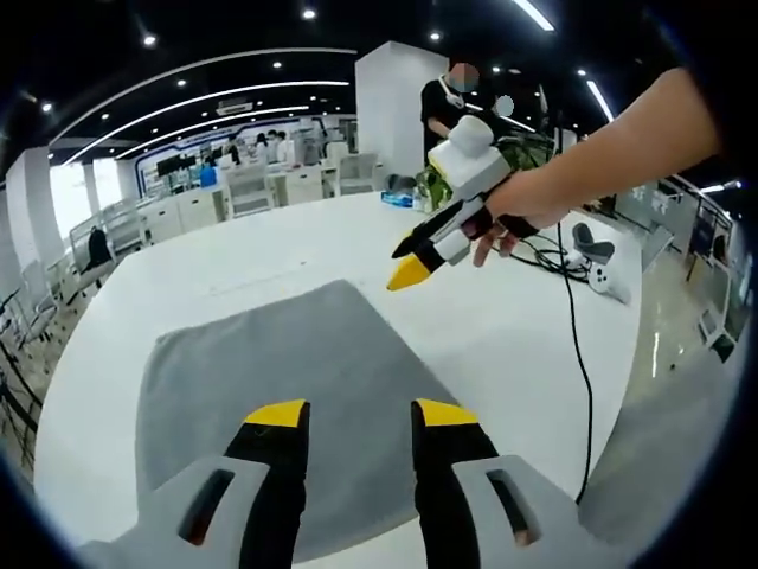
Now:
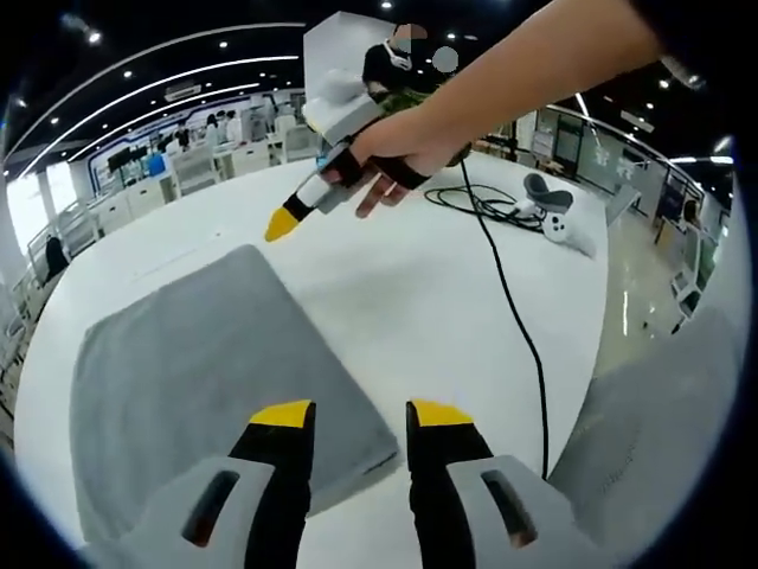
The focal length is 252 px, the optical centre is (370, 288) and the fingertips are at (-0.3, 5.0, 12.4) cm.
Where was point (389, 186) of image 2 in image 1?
[497, 239]
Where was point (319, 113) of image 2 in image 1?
[453, 164]
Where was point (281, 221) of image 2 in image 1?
[409, 270]
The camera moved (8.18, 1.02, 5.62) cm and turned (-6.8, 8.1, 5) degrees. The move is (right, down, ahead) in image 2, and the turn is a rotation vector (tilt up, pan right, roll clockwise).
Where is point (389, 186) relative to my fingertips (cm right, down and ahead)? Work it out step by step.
Same point in image 1: (497, 239)
Lens distortion: too large to triangulate
Depth ≈ 27.1 cm
Right of the camera ≈ 2.1 cm
Down from the camera ≈ -11.6 cm
From the fingertips = (right, down, depth) - fingertips = (2.1, -11.6, 27.1) - (-0.3, 5.0, 12.4) = (2.4, -16.6, 14.7) cm
If I closed now, would that point be between the fingertips? no
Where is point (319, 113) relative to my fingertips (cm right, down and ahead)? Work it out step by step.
Same point in image 1: (453, 164)
Lens distortion: too large to triangulate
Depth ≈ 20.1 cm
Right of the camera ≈ -5.0 cm
Down from the camera ≈ -17.3 cm
From the fingertips = (right, down, depth) - fingertips = (-5.0, -17.3, 20.1) - (-0.3, 5.0, 12.4) = (-4.7, -22.3, 7.7) cm
If I closed now, would that point be between the fingertips? no
